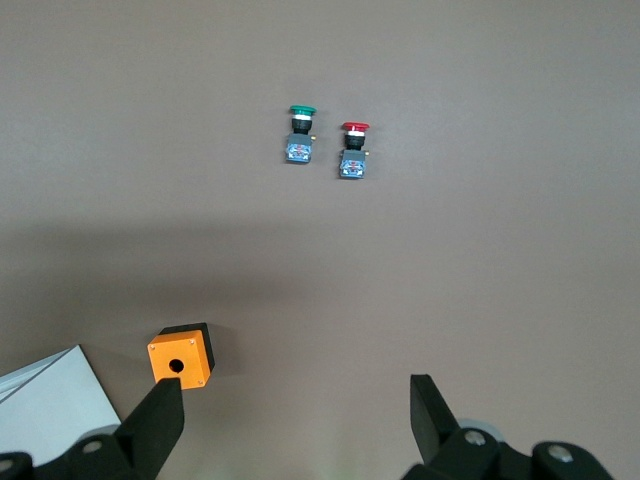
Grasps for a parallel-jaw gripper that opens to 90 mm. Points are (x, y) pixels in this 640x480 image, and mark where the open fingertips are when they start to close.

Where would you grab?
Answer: [[336, 149], [373, 152]]

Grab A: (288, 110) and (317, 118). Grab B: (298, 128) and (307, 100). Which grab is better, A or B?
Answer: A

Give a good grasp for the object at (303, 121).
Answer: [[283, 132], [319, 137]]

